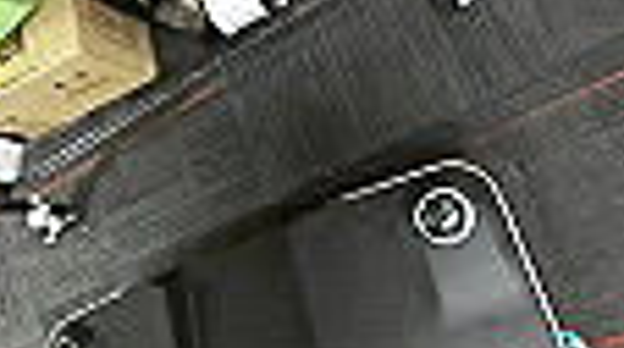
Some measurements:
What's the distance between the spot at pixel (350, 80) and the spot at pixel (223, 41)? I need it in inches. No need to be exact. 10 inches
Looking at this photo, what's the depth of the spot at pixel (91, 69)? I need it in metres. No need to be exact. 0.63 metres
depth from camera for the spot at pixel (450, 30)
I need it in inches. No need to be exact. 30 inches
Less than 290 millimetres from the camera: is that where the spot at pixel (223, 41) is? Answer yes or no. No
